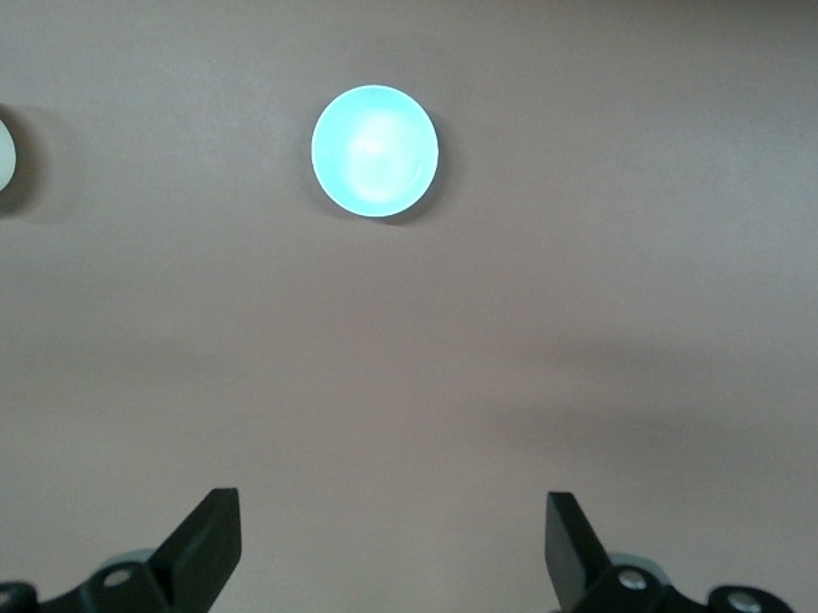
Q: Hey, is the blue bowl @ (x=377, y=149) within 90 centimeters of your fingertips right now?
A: Yes
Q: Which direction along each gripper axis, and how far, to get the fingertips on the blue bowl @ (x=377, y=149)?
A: Left: 4.1 centimeters, up: 18.3 centimeters, forward: 38.7 centimeters
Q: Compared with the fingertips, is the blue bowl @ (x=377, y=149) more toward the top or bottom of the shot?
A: Top
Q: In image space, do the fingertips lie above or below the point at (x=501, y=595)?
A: Above
